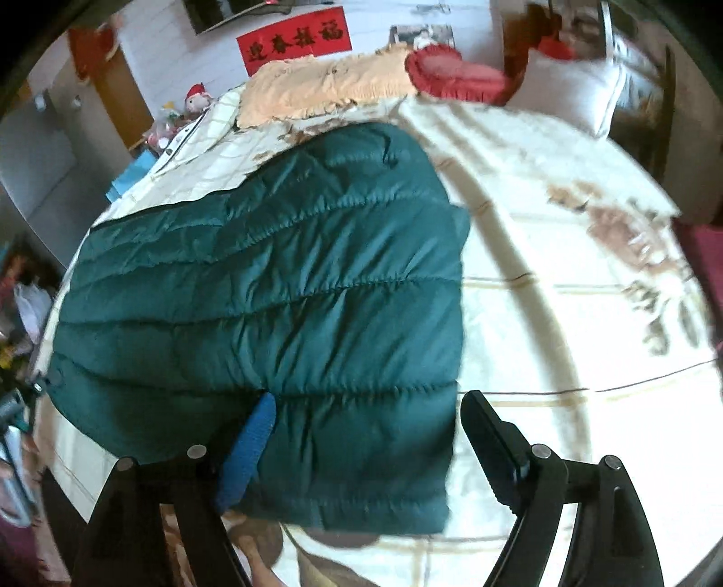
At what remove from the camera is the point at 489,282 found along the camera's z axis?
0.679ft

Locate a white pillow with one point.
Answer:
[573, 90]

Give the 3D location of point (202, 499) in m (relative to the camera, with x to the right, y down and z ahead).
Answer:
(-0.040, 0.044, 0.050)

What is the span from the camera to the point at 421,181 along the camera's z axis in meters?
0.136

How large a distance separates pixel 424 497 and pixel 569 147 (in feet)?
1.878

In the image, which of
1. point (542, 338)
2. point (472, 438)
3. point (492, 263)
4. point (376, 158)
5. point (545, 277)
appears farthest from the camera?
point (492, 263)

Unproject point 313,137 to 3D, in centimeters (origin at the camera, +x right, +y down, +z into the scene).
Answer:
(-3.9, -13.9, 17.6)

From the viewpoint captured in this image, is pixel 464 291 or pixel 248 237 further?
pixel 464 291

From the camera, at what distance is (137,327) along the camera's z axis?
0.137 meters

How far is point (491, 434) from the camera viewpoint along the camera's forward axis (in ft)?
0.263

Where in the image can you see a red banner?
(293,43)

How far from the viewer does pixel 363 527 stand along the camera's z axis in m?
0.095

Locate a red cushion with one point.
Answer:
(452, 72)

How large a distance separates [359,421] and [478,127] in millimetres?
507

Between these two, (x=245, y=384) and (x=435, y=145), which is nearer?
(x=245, y=384)

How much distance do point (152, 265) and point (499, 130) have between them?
53.6 cm

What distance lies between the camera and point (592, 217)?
23.2 centimetres

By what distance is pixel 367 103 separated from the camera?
0.692 meters

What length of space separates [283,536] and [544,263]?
11.59 inches

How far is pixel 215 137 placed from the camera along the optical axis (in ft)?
2.436

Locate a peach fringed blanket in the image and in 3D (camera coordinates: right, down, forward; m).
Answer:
(326,86), at (-0.127, -0.781, 0.678)
